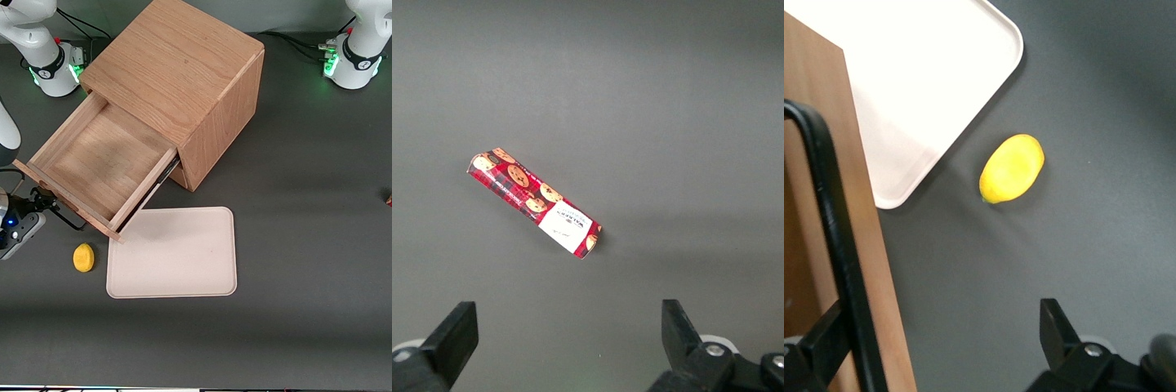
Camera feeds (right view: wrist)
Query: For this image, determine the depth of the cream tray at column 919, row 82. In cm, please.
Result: around 37.9 cm
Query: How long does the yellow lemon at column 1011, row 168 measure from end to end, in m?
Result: around 0.087 m
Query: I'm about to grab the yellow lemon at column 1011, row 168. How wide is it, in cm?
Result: around 5.4 cm
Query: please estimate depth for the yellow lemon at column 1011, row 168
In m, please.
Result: around 0.333 m
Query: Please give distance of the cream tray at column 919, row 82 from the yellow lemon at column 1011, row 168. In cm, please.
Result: around 15.6 cm
